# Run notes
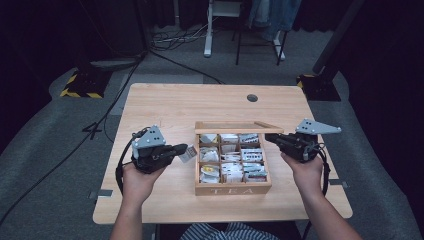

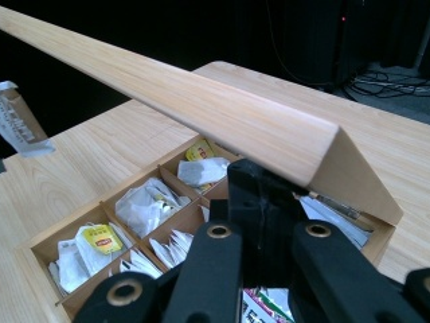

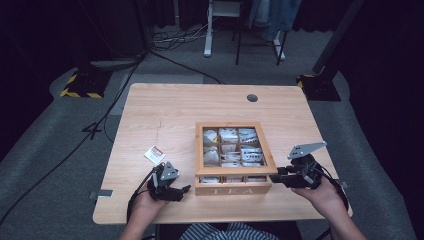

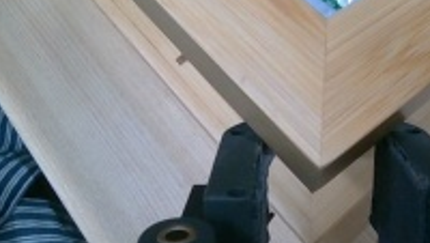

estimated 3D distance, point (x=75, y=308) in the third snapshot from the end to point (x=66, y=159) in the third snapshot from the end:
12.2 in
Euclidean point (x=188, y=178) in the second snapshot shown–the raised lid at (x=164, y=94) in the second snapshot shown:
9.4 in
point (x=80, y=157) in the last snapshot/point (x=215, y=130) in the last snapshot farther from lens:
point (x=80, y=157) in the last snapshot
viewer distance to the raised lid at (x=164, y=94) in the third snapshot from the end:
3.3 in
